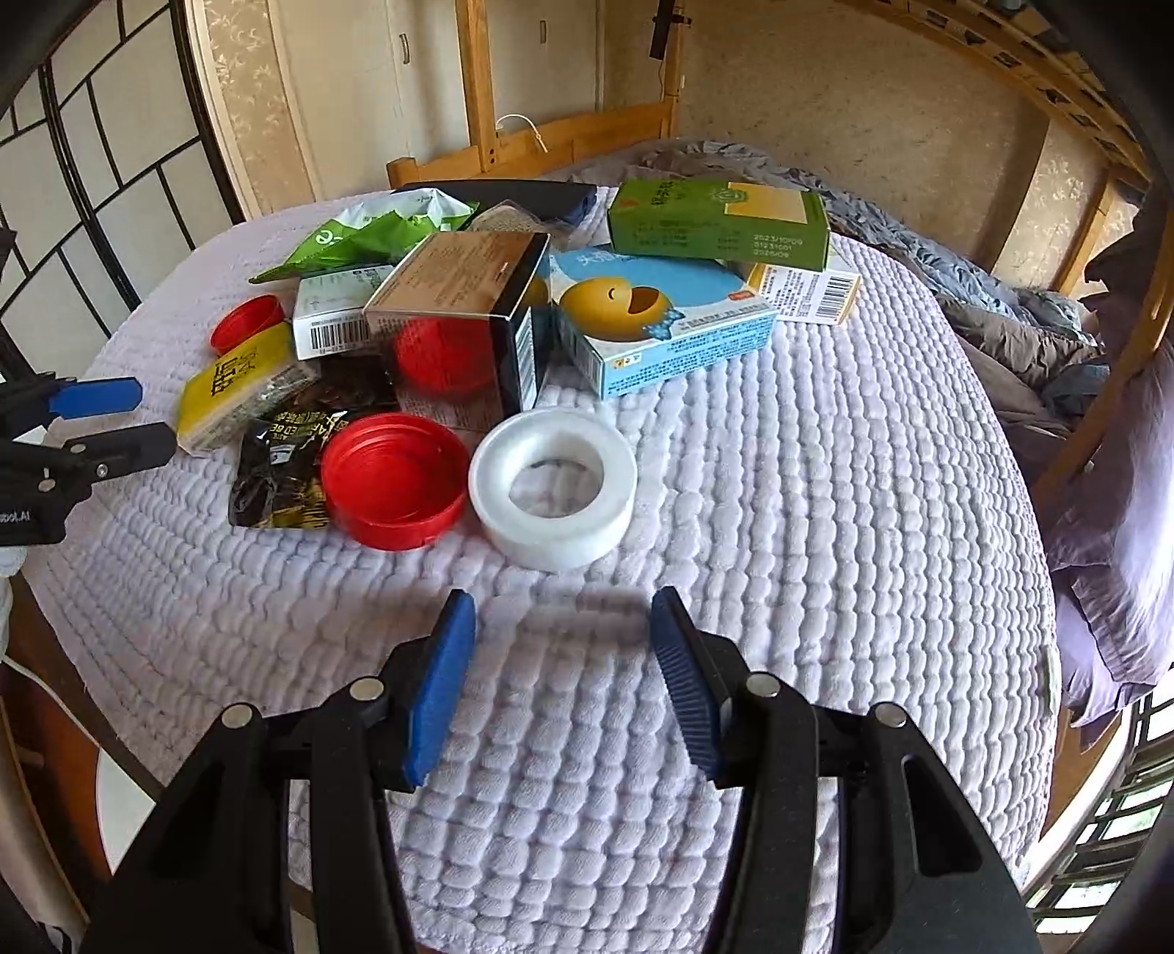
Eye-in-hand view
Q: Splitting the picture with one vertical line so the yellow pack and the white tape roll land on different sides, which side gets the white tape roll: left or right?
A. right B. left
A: A
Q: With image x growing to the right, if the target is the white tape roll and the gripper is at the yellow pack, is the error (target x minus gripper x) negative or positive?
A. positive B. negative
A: A
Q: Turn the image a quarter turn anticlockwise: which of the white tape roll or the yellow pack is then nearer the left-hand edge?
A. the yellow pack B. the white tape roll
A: A
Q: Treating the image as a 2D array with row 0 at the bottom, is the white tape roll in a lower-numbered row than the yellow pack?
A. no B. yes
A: B
